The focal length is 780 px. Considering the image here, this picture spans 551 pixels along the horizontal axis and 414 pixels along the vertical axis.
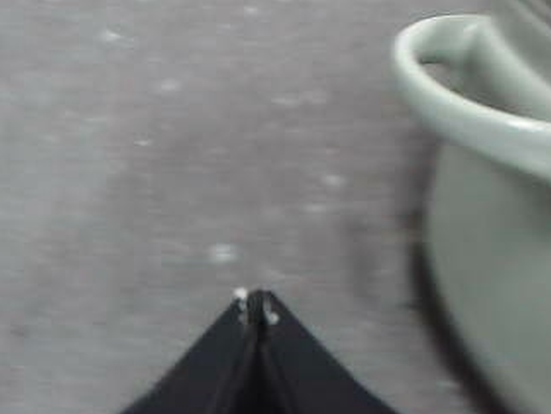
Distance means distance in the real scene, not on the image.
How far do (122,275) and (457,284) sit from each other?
134 millimetres

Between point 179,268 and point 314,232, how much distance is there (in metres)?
0.061

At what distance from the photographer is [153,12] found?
1.731 ft

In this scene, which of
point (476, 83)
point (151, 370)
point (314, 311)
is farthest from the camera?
point (314, 311)

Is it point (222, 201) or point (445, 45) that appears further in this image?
point (222, 201)

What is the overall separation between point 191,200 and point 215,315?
75 mm

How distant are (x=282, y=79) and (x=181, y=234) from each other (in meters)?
0.150

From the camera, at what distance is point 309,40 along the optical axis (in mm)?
496

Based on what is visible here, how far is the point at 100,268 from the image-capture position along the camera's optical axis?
31.7 cm

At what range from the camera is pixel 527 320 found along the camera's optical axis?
221 millimetres

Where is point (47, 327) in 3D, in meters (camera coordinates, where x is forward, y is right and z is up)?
(0.291, -0.085, -0.045)

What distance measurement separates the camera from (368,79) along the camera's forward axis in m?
0.453

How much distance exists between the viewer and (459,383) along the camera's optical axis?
0.902ft

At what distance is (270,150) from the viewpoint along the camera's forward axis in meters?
0.391

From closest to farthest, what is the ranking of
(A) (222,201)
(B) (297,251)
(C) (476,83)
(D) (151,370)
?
(C) (476,83) → (D) (151,370) → (B) (297,251) → (A) (222,201)

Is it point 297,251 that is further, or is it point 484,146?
point 297,251

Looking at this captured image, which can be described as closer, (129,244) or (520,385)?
(520,385)

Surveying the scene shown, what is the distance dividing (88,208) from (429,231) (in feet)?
0.506

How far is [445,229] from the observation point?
0.871 feet

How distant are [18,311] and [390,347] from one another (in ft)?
0.460

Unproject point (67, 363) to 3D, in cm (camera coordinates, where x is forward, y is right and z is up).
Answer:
(27.8, -7.3, -5.5)

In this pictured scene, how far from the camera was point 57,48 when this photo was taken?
479mm

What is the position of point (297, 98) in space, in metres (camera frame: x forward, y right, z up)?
(0.435, 0.013, 0.061)
